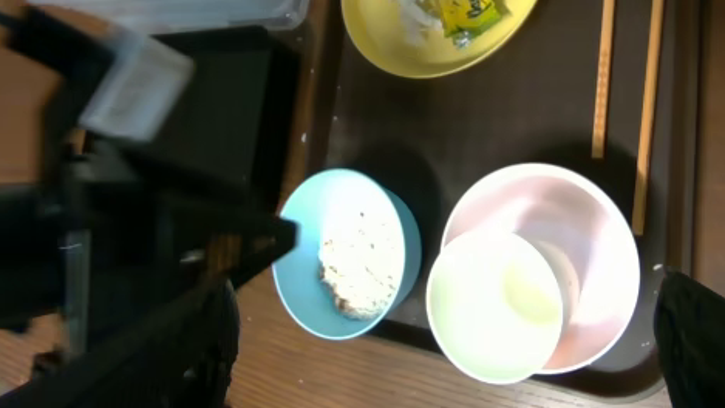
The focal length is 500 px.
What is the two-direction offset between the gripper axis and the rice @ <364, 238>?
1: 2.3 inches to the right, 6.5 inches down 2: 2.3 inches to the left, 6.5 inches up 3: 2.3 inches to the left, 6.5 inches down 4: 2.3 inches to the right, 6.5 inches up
3
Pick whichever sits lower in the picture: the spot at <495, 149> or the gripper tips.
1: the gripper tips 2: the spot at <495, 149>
1
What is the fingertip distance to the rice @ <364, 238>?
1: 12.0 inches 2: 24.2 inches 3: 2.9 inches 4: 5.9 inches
1
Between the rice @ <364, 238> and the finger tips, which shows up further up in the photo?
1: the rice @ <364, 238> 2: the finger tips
1
